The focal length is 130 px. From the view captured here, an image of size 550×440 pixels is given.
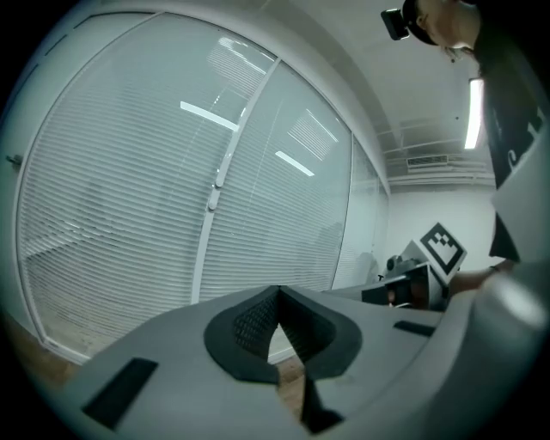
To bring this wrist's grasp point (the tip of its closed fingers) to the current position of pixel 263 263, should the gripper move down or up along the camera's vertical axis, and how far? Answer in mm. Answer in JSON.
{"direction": "down", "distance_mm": 205}

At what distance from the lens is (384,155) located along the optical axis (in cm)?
270.6

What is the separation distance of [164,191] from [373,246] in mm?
2907

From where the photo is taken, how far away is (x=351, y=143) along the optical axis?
4.618 ft

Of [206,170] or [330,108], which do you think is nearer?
[206,170]

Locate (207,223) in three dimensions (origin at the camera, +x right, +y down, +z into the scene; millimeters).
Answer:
(-318, 19, 564)

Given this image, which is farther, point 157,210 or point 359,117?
point 359,117

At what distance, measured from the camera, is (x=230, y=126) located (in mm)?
585

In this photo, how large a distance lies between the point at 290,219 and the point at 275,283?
430mm

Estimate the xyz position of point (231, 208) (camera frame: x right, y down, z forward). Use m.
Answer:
(-0.224, -0.058, 0.635)

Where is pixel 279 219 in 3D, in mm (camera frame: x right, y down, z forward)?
(24, -2, 802)

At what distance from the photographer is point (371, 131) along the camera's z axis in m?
2.03

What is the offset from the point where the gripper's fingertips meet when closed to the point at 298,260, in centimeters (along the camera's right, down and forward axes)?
(15.8, 24.6, 80.3)

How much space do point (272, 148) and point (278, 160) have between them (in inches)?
3.33

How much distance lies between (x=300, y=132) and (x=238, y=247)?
93.1 centimetres

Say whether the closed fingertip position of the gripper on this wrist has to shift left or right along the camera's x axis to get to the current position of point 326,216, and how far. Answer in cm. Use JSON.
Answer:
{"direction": "right", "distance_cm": 43.0}

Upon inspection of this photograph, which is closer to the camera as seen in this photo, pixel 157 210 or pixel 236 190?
pixel 157 210

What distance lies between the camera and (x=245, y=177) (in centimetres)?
66.4

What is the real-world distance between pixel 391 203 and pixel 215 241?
172.17 inches

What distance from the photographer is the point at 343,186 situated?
1263mm

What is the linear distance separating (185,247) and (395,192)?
468.0 cm

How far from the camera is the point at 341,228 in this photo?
126.5cm

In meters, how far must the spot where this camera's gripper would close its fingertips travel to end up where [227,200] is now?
0.59

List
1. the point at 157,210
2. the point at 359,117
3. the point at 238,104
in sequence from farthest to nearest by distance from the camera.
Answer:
1. the point at 359,117
2. the point at 238,104
3. the point at 157,210

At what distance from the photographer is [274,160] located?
2.495 ft

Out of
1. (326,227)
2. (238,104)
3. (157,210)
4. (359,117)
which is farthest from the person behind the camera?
(359,117)

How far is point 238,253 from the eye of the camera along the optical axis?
661 millimetres
